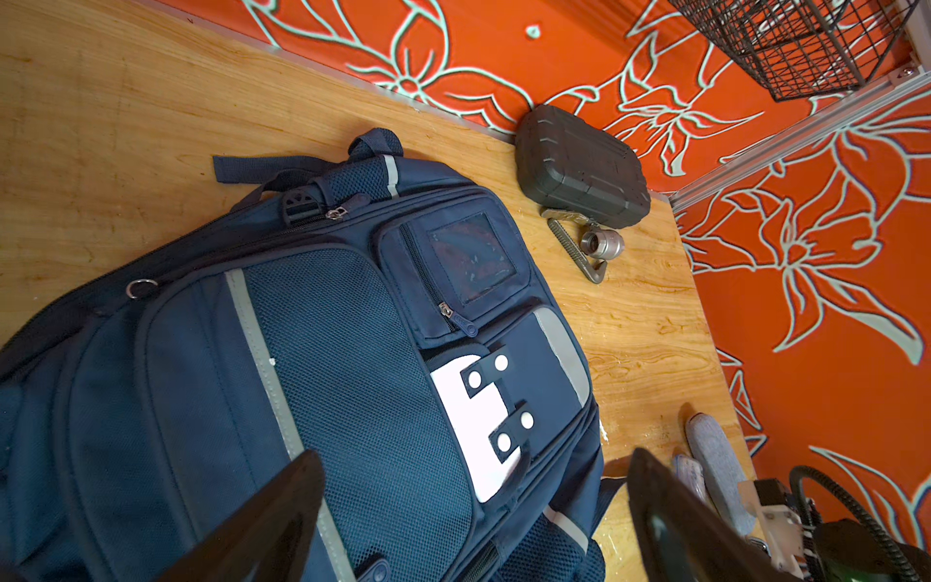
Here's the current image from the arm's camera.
[request] Please, the length of the black hard case seen at (580, 170)?
[reply] Measured end to end, the black hard case seen at (580, 170) is approximately 9.9 inches.
[request] What distance separates the black hard case seen at (580, 170) from the camera?
[reply] The range from the camera to the black hard case seen at (580, 170) is 19.0 inches.
